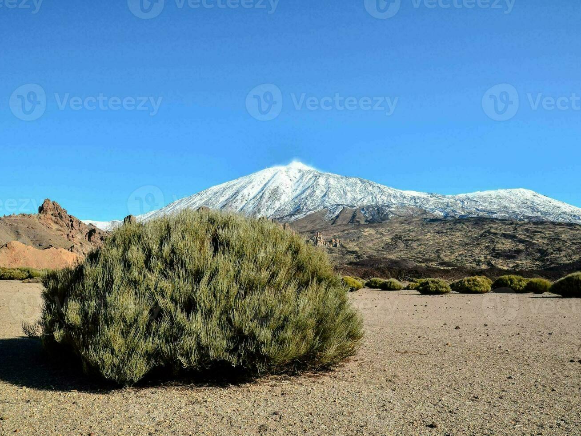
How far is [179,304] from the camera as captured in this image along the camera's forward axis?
4880mm

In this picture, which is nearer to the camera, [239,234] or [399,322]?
[239,234]

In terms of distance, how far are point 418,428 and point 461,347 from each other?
12.7ft

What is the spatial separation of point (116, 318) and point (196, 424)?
5.20 ft

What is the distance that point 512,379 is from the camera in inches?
200

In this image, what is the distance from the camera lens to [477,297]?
17852 mm

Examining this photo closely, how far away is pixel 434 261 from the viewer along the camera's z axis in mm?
47108

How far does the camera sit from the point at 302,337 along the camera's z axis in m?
5.04

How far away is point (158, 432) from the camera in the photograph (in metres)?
3.61

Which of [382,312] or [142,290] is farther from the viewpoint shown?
[382,312]

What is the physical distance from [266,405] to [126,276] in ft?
7.81

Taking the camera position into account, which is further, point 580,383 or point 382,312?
point 382,312

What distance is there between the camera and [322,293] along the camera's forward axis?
5.51 m

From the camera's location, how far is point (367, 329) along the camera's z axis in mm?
9143

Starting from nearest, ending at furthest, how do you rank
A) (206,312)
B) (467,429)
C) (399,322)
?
(467,429), (206,312), (399,322)

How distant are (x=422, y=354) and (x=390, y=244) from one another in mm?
57865

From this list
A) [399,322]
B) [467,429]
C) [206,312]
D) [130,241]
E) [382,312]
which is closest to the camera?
[467,429]

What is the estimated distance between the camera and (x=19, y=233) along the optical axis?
1571 inches

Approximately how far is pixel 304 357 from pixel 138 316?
7.37 feet

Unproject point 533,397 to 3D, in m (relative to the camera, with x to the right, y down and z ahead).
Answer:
(2.77, 2.04, 4.42)

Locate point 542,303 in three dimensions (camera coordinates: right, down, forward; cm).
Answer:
(928, 314, 1429)

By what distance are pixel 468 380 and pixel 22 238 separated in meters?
44.7

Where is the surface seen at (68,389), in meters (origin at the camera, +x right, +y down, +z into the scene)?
(-2.63, 2.04, 4.70)
